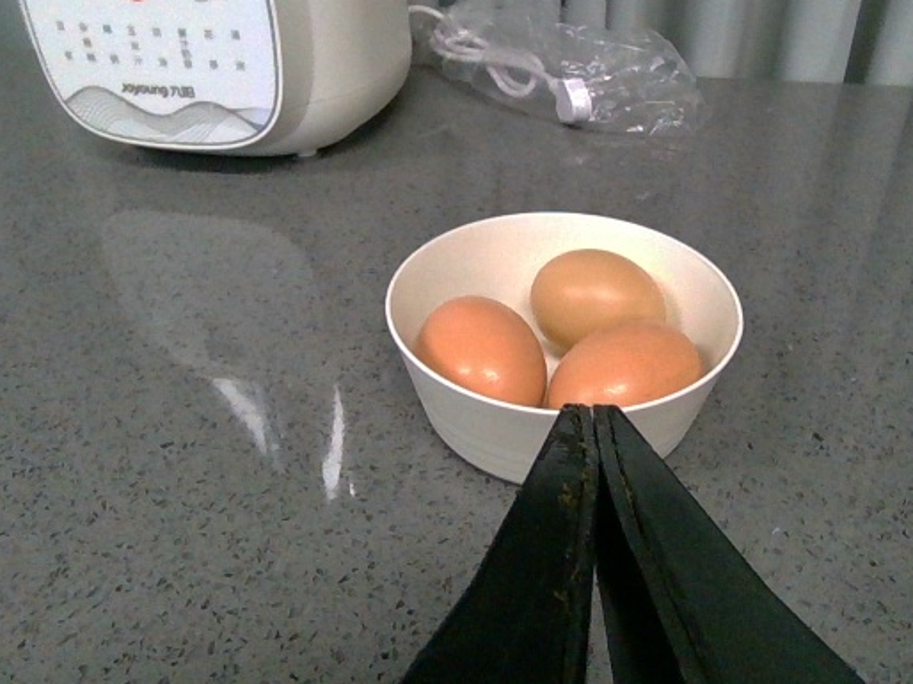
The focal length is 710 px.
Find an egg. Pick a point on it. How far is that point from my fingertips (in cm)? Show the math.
Where the fingertips would meet: at (572, 425), depth: about 10.0 cm
Egg: at (473, 338), depth: about 22.6 cm
Forward = object depth - fingertip depth = 22.6 - 10.0 = 12.6 cm
Right of the fingertips: about -2.2 cm
Down from the fingertips: about 0.0 cm
Straight-line distance = sqrt(forward^2 + right^2 + down^2) = sqrt(12.6^2 + (-2.2)^2 + 0.0^2) = 12.8 cm
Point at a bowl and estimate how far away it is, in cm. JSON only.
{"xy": [492, 256], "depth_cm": 27.9}
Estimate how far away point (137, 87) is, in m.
0.392
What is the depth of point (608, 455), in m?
0.086
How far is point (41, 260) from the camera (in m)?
0.344
